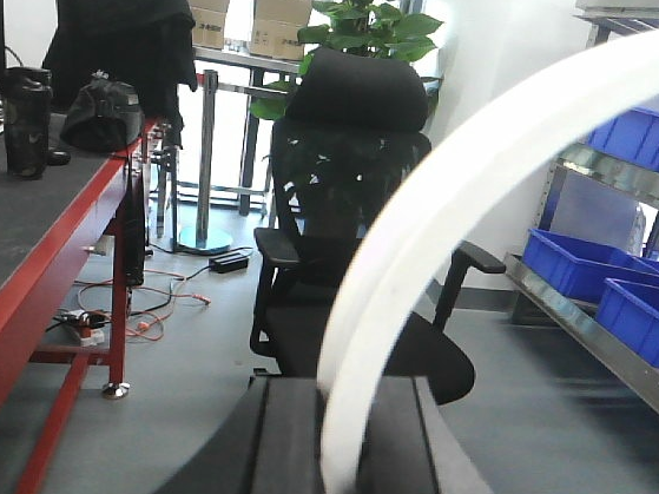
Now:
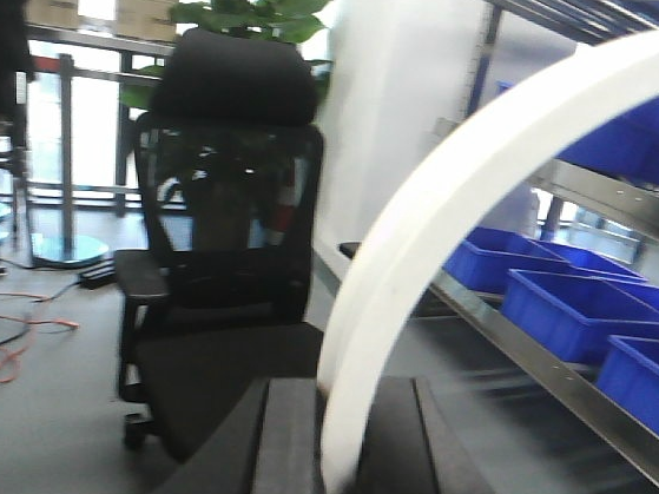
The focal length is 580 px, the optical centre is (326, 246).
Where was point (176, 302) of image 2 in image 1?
[298, 277]
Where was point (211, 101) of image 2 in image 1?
[335, 110]
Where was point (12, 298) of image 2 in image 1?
[157, 275]
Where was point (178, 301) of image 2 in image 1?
[296, 278]
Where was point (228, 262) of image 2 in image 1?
[339, 248]
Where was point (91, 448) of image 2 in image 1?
[216, 399]
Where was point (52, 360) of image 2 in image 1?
[187, 327]
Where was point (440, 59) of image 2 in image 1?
hidden
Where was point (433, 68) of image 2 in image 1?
hidden
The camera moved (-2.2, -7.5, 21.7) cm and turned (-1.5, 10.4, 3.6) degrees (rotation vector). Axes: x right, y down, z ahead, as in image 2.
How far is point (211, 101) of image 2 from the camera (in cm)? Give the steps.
Same point in image 1: (335, 110)
Lens distortion: small
With the camera's turn undone = (335, 110) rotated by (1.5, -10.4, -3.6) degrees = (219, 95)
Shift in x = 219 - 211 = 8 px, too small to triangulate
Depth by eye ~ 143.7 cm
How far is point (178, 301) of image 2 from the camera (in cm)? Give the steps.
Same point in image 1: (296, 278)
Lens distortion: small
With the camera's turn undone = (296, 278) rotated by (1.5, -10.4, -3.6) degrees = (190, 269)
Shift in y = 269 - 301 = -32 px
Pixels from centre = 269 - 246 = 23 px
Depth = (focal length * move down - pixels from centre * move ahead) / shift = (580 * (-7.5) - 23 * 21.7) / (-32) = (-4350 - 499.1) / (-32) = -4849.1 / (-32) = 151.5 cm
